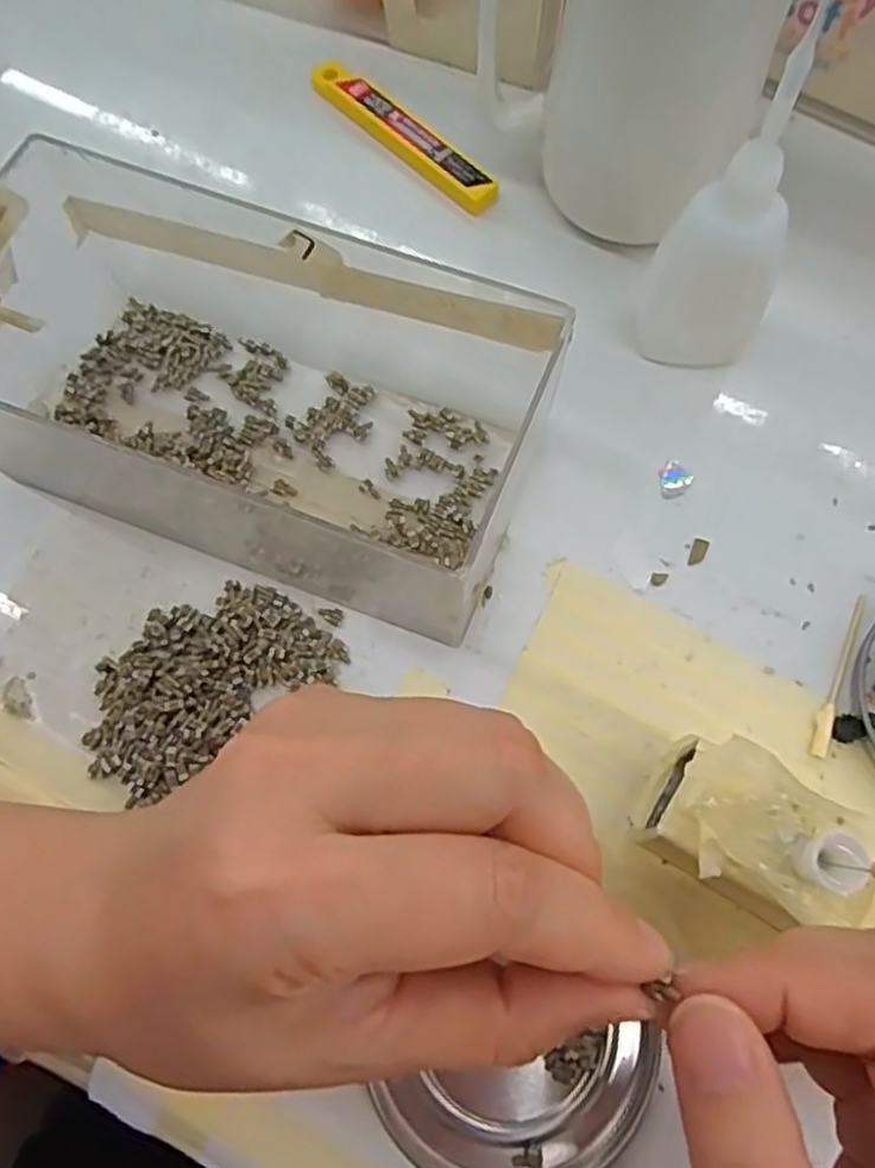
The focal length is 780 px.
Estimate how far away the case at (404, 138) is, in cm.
33.1
